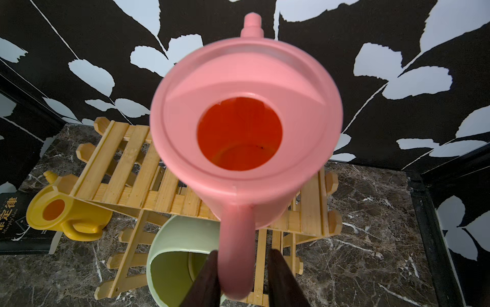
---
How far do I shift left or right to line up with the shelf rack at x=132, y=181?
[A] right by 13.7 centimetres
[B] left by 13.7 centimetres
B
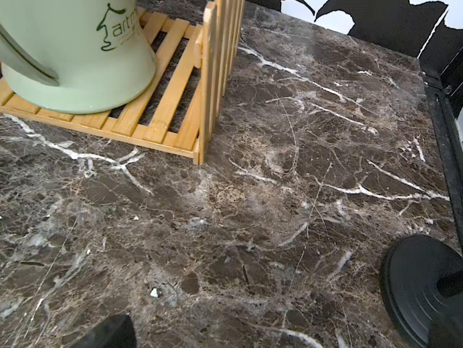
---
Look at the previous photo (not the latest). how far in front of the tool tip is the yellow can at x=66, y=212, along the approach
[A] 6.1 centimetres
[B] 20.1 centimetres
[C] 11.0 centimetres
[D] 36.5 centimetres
B
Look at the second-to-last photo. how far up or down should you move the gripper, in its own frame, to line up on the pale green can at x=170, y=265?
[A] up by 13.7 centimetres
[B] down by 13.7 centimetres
B
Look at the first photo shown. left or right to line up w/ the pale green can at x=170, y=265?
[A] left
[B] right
A
